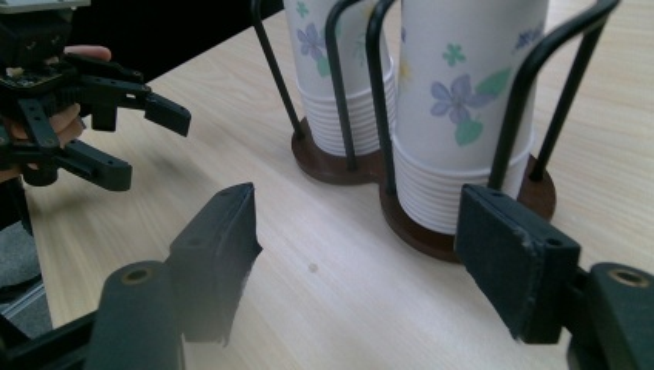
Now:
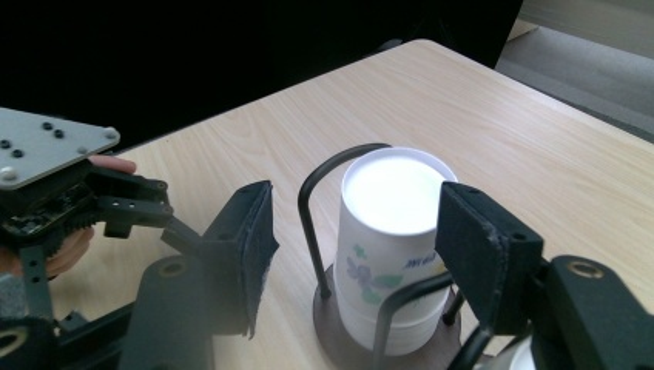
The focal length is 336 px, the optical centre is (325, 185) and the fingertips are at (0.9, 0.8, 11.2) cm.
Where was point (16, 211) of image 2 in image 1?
[9, 62]
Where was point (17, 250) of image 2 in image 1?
[16, 101]
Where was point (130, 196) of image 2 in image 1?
[110, 77]
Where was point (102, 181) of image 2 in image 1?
[81, 63]
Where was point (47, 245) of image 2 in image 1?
[43, 102]
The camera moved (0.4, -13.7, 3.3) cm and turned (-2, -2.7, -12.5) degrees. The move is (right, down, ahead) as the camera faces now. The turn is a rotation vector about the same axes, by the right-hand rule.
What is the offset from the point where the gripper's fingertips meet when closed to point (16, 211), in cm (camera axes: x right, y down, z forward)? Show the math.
Same point in image 1: (9, 62)
Lens distortion: small
With the camera's turn undone = (9, 62) rotated by (2, 2.7, 12.5) degrees = (67, -9)
Shift in y = -9 - 211 = -220 px
Pixels from centre = -9 - 185 = -194 px
Depth = (focal length * move down - pixels from centre * move ahead) / shift = (336 * (-13.7) - (-194) * 3.3) / (-220) = (-4603.2 - (-640.2)) / (-220) = -3963 / (-220) = 18.0 cm
Right of the camera ≈ -16.8 cm
Down from the camera ≈ 1.4 cm
From the fingertips = (right, down, depth) - fingertips = (-16.8, 1.4, 18.0) - (0.9, 0.8, 11.2) = (-17.7, 0.6, 6.8) cm
Would the fingertips close on that exact spot? no
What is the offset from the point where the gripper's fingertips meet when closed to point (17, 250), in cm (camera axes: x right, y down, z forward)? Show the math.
Same point in image 1: (16, 101)
Lens distortion: small
With the camera's turn undone = (16, 101) rotated by (2, 2.7, 12.5) degrees = (66, 30)
Shift in y = 30 - 250 = -220 px
Pixels from centre = 30 - 185 = -155 px
Depth = (focal length * move down - pixels from centre * move ahead) / shift = (336 * (-13.7) - (-155) * 3.3) / (-220) = (-4603.2 - (-511.5)) / (-220) = -4091.7 / (-220) = 18.6 cm
Right of the camera ≈ -17.2 cm
Down from the camera ≈ 3.6 cm
From the fingertips = (right, down, depth) - fingertips = (-17.2, 3.6, 18.6) - (0.9, 0.8, 11.2) = (-18.1, 2.8, 7.4) cm
Would the fingertips close on that exact spot? no
